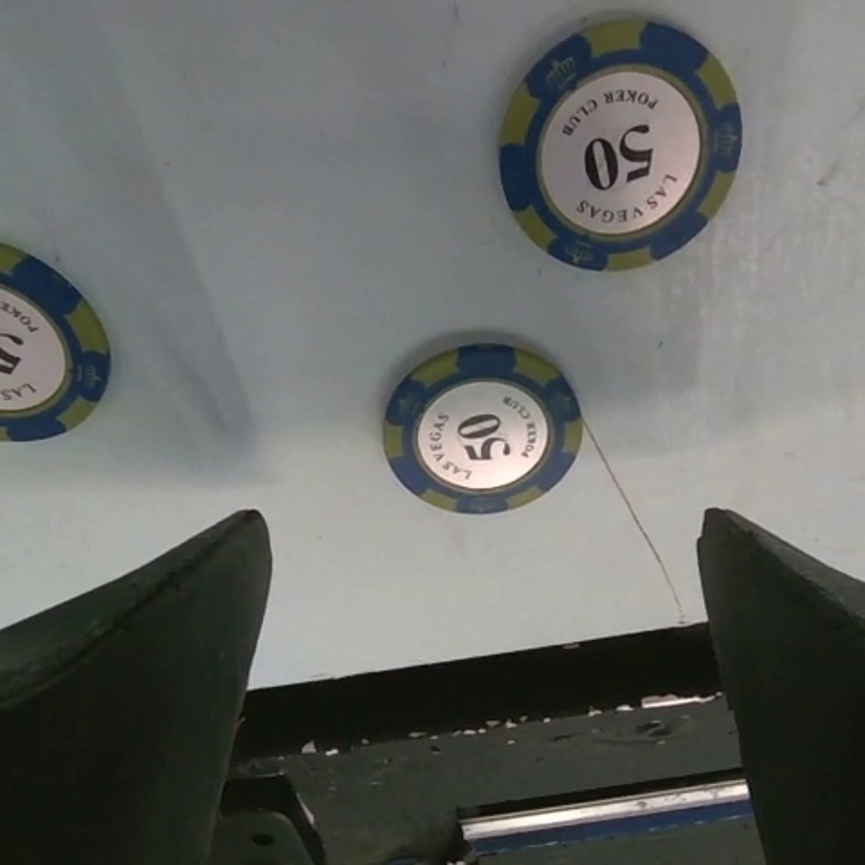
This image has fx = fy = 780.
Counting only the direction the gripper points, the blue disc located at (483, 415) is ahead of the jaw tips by 1.9 cm.
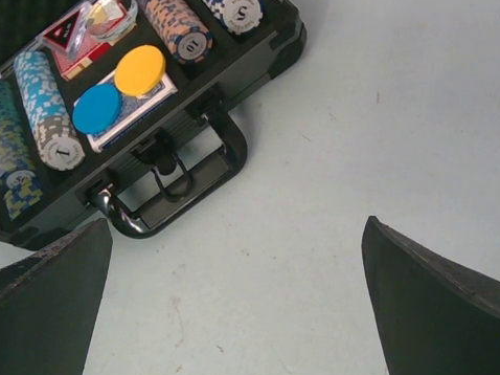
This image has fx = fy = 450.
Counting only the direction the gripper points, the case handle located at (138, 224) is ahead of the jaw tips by 13.5 cm.
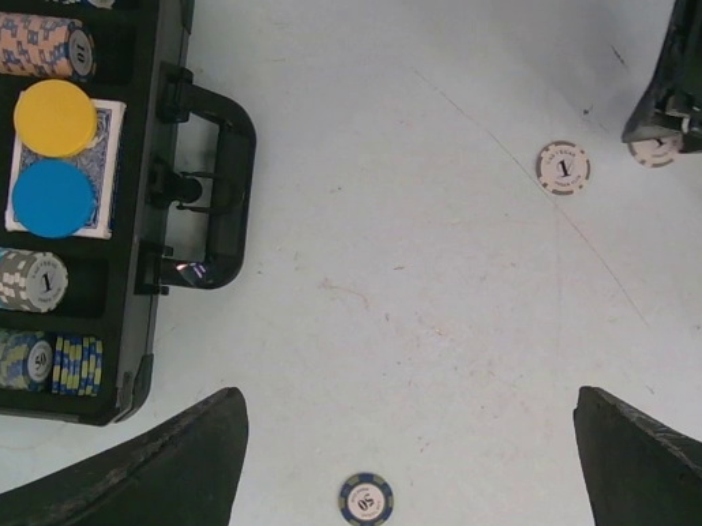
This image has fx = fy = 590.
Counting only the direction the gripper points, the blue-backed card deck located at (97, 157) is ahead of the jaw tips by 24.6 cm.
